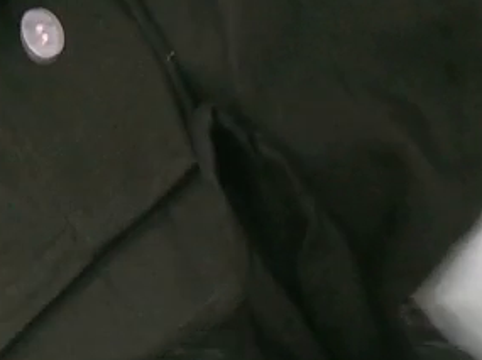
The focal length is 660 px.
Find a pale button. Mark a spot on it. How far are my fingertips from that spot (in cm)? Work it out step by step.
Where the fingertips would meet: pixel (320, 299), depth: about 14.9 cm
Pale button: pixel (41, 36), depth: about 16.6 cm
Ahead = object depth - fingertip depth = 16.6 - 14.9 = 1.7 cm
Right of the fingertips: about -7.1 cm
Down from the fingertips: about -6.4 cm
Straight-line distance = sqrt(ahead^2 + right^2 + down^2) = sqrt(1.7^2 + (-7.1)^2 + (-6.4)^2) = 9.7 cm
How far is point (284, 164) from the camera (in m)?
0.146
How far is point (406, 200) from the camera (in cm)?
13.6
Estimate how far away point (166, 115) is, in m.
0.156
